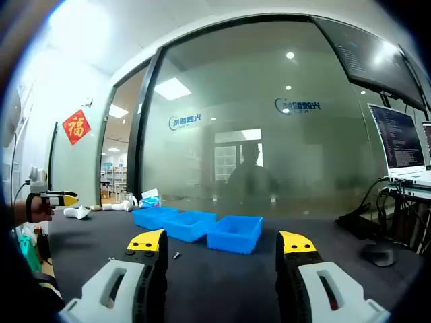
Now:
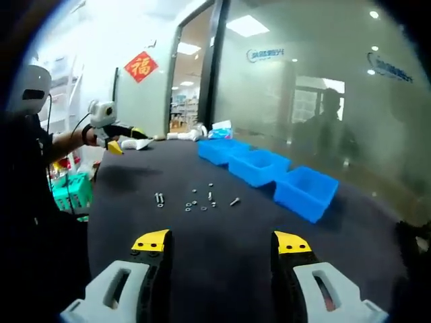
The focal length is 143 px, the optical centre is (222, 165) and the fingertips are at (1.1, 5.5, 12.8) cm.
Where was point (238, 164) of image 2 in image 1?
[171, 226]
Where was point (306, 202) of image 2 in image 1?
[237, 241]
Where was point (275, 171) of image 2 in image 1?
[205, 224]
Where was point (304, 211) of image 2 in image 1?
[236, 248]
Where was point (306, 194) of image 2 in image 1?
[236, 234]
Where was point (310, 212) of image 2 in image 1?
[243, 247]
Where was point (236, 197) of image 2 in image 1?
[176, 252]
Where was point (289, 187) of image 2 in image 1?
[220, 234]
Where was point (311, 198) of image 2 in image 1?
[241, 237]
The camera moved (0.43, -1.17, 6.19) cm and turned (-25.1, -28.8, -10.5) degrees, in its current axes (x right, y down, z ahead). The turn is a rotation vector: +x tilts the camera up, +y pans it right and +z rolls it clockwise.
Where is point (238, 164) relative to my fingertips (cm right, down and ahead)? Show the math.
Match in image 1: (171, 226)
Lens distortion: too large to triangulate
Depth by eye ≈ 36.0 cm
Right of the camera = (x - centre x) × depth / focal length = (238 - 222) × 36.0 / 143 = 4.0 cm
Down from the camera = (y - centre y) × depth / focal length = (164 - 165) × 36.0 / 143 = -0.3 cm
From the fingertips = (right, down, depth) - fingertips = (4.0, -0.3, 36.0) - (1.1, 5.5, 12.8) = (2.9, -5.8, 23.2) cm
Between the fingers? no
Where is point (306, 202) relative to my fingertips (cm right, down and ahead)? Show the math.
Match in image 1: (237, 241)
Lens distortion: too large to triangulate
Depth by eye ≈ 21.8 cm
Right of the camera ≈ 15.2 cm
Down from the camera ≈ 6.7 cm
From the fingertips = (right, down, depth) - fingertips = (15.2, 6.7, 21.8) - (1.1, 5.5, 12.8) = (14.1, 1.2, 9.0) cm
Between the fingers? no
